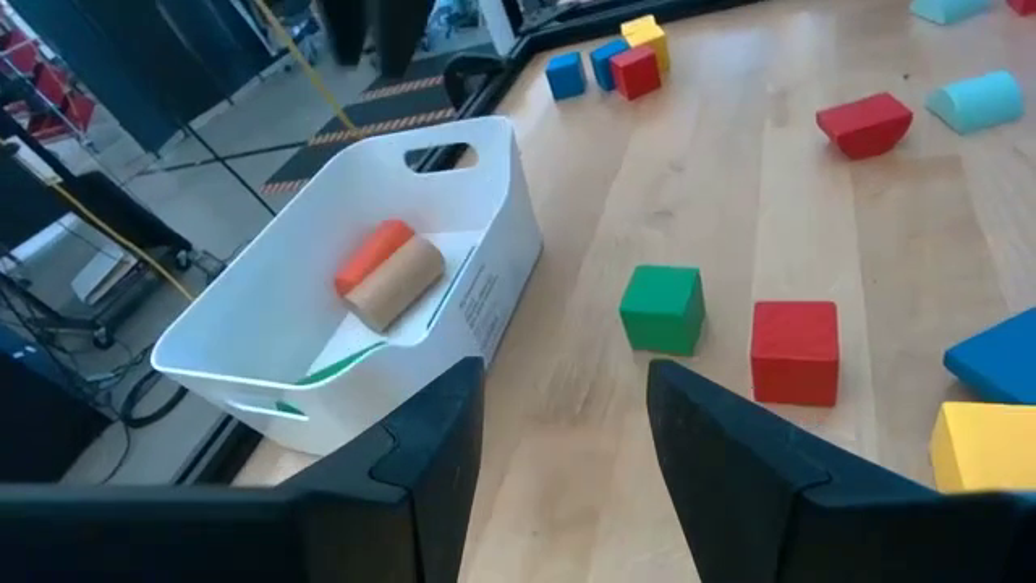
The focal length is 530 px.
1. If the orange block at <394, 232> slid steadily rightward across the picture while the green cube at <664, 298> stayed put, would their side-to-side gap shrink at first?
Yes
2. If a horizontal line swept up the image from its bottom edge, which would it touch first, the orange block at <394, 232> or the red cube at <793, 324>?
The red cube
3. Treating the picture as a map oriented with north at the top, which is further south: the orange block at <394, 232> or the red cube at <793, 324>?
The red cube
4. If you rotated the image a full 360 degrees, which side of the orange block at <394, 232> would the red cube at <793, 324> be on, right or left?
Right
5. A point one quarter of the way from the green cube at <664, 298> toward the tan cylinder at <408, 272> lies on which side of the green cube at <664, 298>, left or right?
Left
